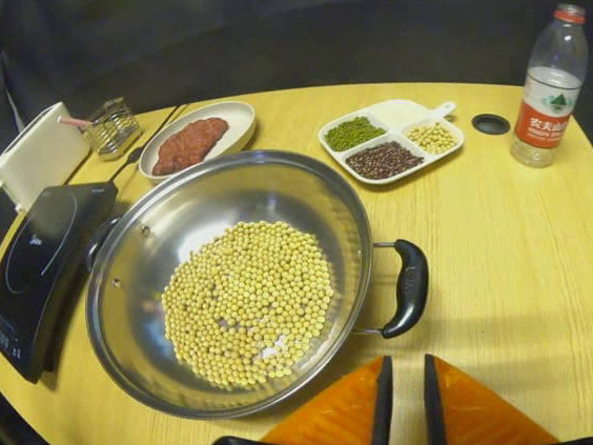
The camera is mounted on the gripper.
Looking through the camera, the bottle at (x=550, y=86) is about 23.3 centimetres away.
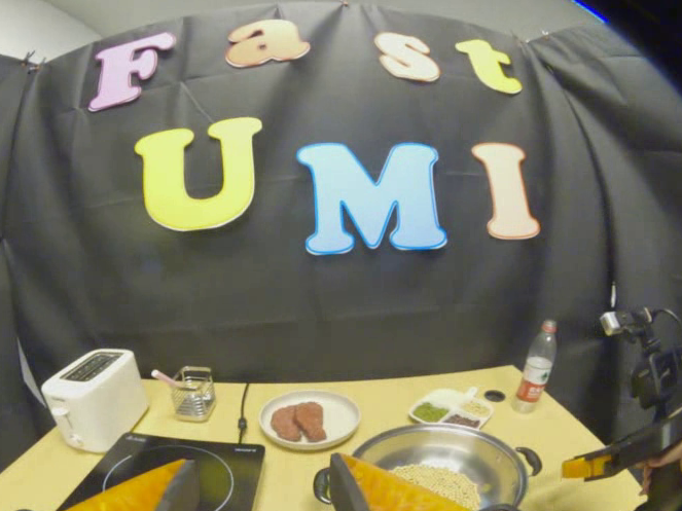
Looking through the camera, the induction cooktop at (x=213, y=502) is about 30.2 centimetres away.
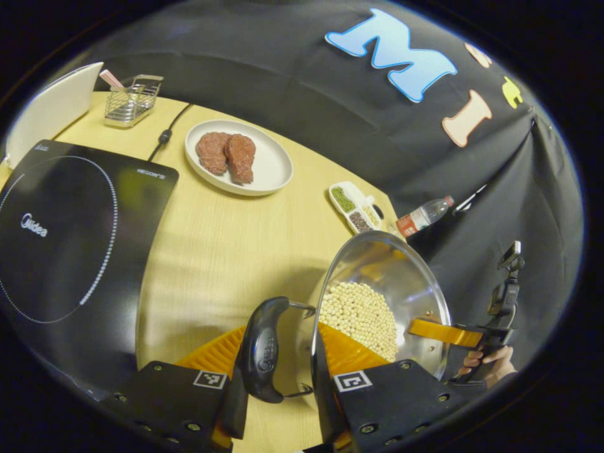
Looking through the camera, the table at (x=221, y=240) is about 25.0 centimetres away.
